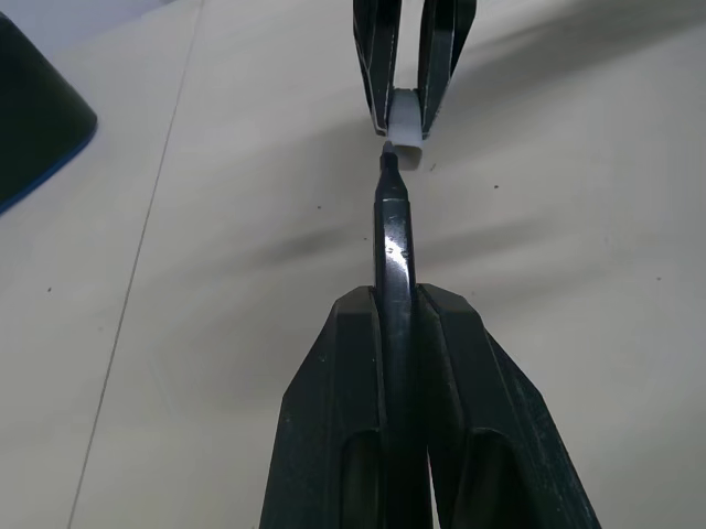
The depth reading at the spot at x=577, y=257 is 178 mm.
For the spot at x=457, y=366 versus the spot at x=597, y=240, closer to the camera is the spot at x=457, y=366.
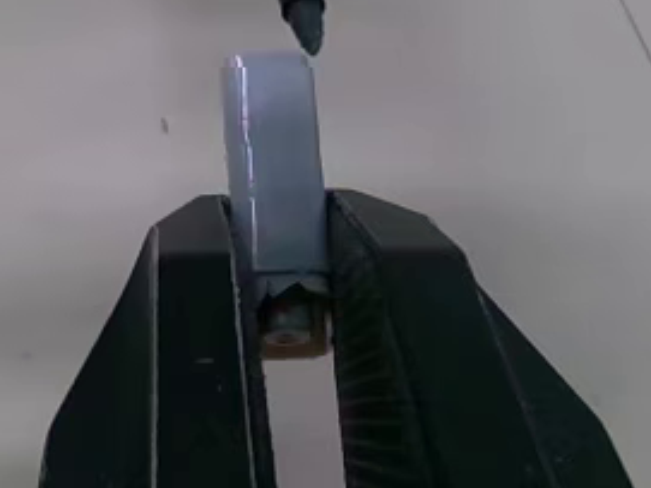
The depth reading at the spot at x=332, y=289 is 95 mm.
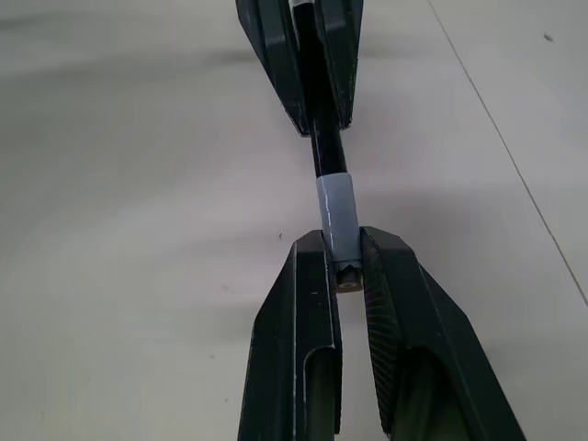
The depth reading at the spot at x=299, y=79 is 106 mm.
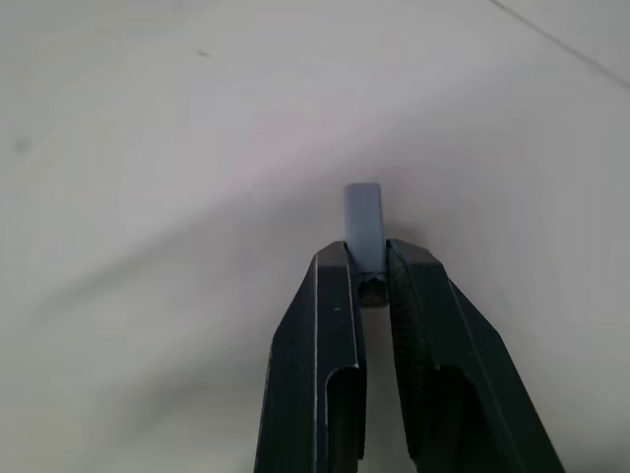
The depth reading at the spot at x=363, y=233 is 94 mm.
